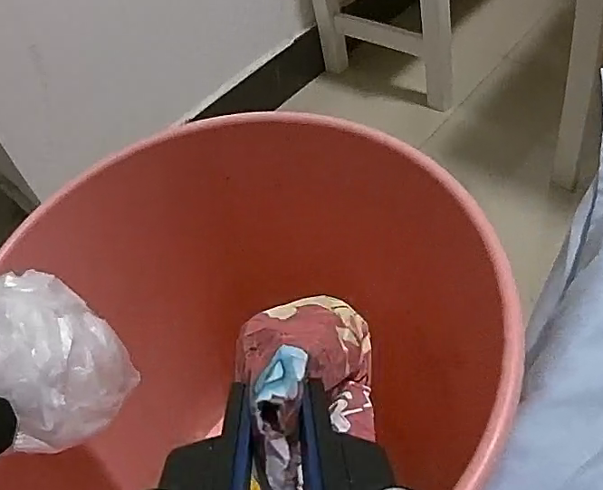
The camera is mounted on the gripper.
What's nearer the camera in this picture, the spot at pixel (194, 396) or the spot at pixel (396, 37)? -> The spot at pixel (194, 396) sits closer.
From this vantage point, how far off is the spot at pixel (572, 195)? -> About 845 mm.
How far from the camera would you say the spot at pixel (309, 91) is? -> I'd estimate 1121 mm.
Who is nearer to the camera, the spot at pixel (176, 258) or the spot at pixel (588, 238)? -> That's the spot at pixel (588, 238).
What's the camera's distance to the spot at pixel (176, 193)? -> Roughly 274 mm from the viewpoint.
